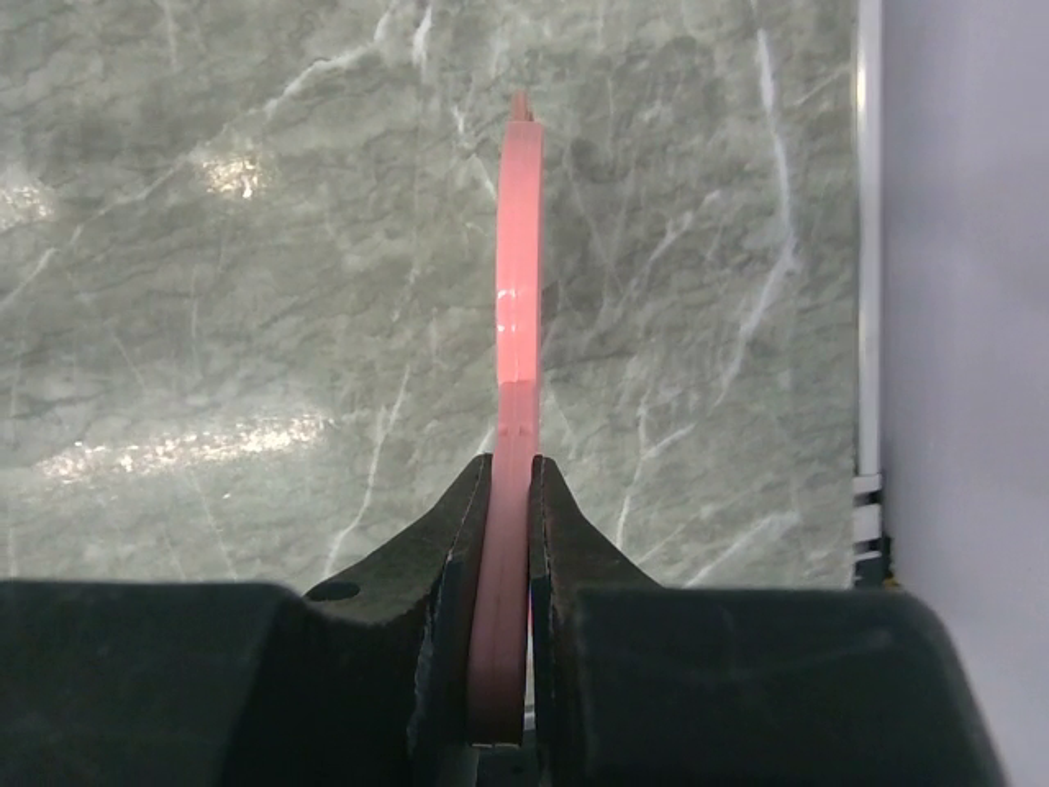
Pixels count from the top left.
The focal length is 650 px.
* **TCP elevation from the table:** 147mm
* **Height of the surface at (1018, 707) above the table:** 55mm
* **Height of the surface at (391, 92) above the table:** 0mm
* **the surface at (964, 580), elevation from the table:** 20mm
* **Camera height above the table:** 285mm
